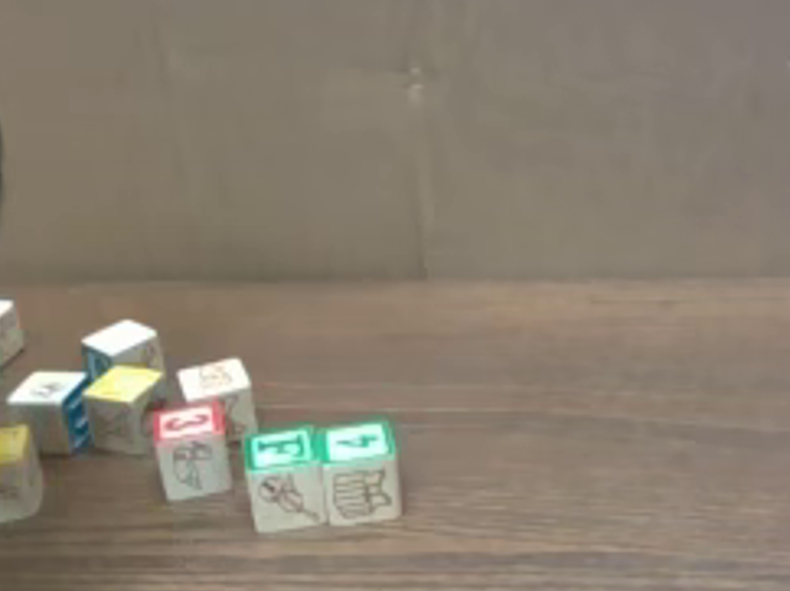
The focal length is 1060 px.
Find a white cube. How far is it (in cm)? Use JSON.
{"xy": [217, 383], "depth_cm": 49.2}
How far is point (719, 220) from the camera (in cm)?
56.9
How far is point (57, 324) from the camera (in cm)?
66.7
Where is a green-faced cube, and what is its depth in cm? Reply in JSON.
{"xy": [360, 462], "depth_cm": 42.0}
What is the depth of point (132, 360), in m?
0.541
